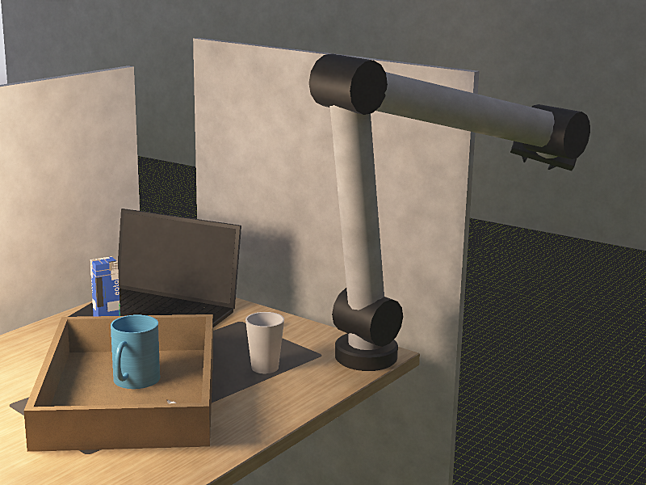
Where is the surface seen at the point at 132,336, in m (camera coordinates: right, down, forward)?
(-0.350, 0.172, 1.879)

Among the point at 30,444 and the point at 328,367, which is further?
the point at 328,367

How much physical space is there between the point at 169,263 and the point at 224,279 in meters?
0.14

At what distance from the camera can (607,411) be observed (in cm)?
337.5

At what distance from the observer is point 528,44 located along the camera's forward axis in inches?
198.06

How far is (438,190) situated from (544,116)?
0.876 feet

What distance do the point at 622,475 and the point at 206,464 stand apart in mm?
1734

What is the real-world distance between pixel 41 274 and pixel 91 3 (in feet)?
15.05

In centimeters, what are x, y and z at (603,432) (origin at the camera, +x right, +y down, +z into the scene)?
(88.6, 60.0, 324.0)

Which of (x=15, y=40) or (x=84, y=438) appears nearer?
(x=84, y=438)

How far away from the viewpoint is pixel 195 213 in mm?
5435

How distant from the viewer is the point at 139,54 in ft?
21.06

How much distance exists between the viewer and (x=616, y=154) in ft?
16.18

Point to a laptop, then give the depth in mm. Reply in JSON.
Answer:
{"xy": [175, 266], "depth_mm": 2320}

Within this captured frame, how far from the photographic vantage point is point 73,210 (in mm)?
2346

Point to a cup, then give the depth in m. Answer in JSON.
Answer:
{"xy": [265, 340], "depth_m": 1.960}

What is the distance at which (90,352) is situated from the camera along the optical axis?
6.763 ft

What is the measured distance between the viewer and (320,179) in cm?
232.1

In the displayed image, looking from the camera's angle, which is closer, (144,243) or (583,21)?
(144,243)
